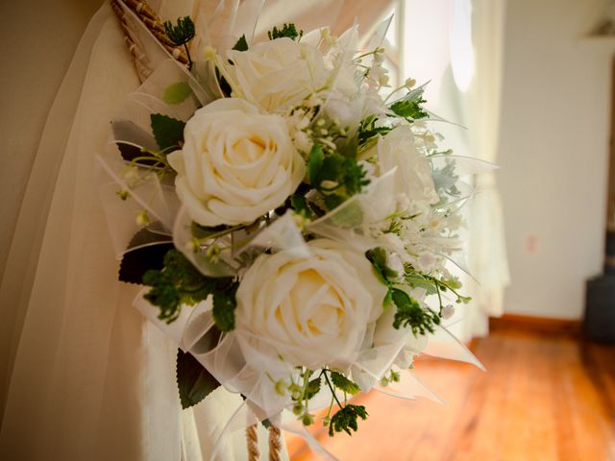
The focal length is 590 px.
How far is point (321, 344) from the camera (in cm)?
30.5
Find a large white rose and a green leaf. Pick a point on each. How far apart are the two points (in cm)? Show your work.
Large white rose: at (309, 304), depth ≈ 30.2 cm
Green leaf: at (193, 379), depth ≈ 36.0 cm
Difference in the image plane ≈ 8.8 cm
Depth difference = 36.0 - 30.2 = 5.8 cm
Straight-line distance = √(difference in the image plane² + depth difference²) = √(8.8² + 5.8²) = 10.5 cm
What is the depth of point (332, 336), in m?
0.31
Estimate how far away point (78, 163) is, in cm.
37.0
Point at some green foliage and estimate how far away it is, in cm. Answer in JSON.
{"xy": [184, 287], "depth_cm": 30.8}
